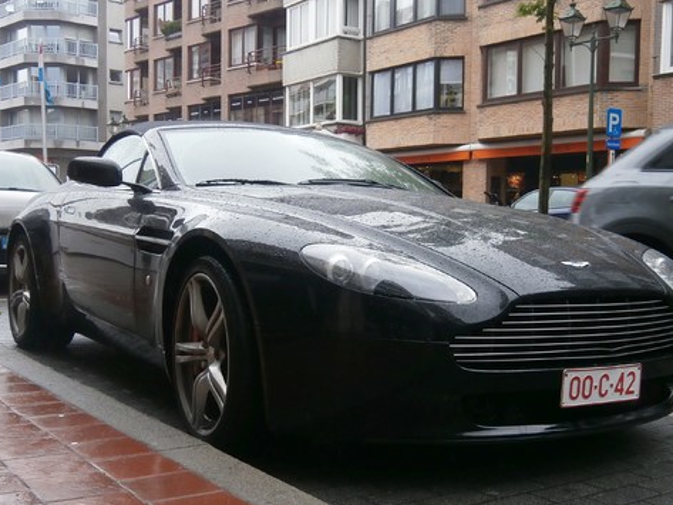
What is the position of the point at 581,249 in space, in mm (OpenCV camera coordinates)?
(961, -11, 3612)

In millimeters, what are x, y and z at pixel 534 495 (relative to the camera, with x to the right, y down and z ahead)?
(684, 841, 3174)

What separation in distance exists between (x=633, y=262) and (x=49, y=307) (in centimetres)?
360

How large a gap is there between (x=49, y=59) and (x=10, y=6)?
6835 millimetres

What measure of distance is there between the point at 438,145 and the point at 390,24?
519 cm

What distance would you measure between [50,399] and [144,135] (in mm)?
1518

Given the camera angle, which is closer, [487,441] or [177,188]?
[487,441]

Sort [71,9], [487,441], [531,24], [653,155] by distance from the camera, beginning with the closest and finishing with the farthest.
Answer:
[487,441] → [653,155] → [531,24] → [71,9]

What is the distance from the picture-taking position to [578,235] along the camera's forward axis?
3889mm

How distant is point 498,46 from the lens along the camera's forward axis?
28239 mm

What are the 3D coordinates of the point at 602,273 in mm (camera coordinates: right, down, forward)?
(982, 79, 3394)

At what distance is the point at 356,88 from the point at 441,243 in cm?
3251

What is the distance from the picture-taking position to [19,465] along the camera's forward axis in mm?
3238

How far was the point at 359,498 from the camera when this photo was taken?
3.19 meters

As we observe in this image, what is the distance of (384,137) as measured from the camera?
106 feet

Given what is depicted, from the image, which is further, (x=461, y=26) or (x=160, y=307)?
(x=461, y=26)

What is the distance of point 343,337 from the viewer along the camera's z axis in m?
3.12

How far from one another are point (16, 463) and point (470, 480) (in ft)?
5.34

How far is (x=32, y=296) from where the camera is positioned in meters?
5.82

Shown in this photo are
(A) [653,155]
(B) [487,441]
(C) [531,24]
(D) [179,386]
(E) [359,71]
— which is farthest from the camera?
(E) [359,71]

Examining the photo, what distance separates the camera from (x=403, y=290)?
10.1 feet

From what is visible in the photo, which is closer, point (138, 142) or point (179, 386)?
point (179, 386)

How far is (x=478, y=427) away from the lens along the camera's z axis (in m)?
3.12
